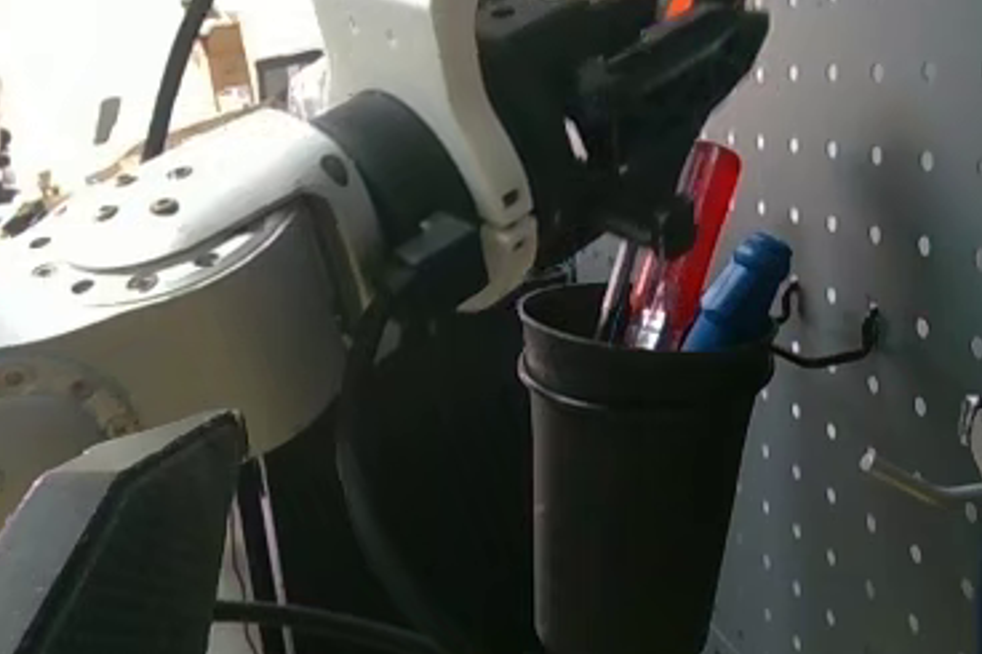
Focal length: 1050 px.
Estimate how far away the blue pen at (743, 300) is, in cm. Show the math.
True size ≈ 3.8 cm
Edges: (722, 351), (772, 236)
Size in the image = √((772 - 722)² + (351 - 236)²) = 125 px
Depth = focal length · true size / size in the image = 1050 · 3.8 / 125 = 31.9 cm
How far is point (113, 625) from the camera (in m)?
0.075
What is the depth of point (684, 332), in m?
0.335
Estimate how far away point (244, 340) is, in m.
0.192
